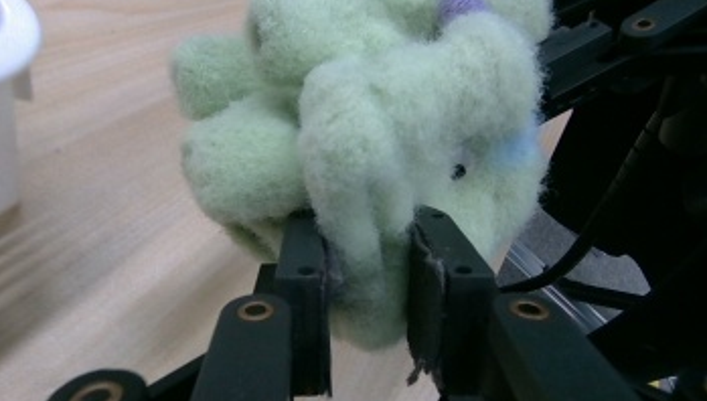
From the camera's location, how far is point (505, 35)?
0.087m

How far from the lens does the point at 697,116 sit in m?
0.184

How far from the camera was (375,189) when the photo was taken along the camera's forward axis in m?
0.084

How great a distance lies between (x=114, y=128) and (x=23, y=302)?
83 millimetres

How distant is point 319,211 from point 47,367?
114mm

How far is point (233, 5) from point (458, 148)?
9.22 inches

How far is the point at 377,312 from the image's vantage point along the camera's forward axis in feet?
0.317

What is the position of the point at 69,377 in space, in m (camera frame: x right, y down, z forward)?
(-0.092, 0.057, 0.135)

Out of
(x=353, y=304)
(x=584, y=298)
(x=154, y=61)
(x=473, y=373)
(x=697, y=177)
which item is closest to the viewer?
(x=473, y=373)

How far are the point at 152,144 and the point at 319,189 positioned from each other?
0.142m

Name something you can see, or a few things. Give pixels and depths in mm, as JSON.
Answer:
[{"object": "green cloth", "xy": [377, 148], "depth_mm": 79}]

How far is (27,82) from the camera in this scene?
4.44 inches

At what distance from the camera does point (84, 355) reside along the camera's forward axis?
0.141 meters

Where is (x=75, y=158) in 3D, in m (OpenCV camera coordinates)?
(-0.113, -0.017, 0.173)

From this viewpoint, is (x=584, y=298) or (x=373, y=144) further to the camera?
(x=584, y=298)

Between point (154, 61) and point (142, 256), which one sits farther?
point (154, 61)

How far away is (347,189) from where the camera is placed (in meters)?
0.081

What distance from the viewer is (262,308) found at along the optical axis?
2.67 inches
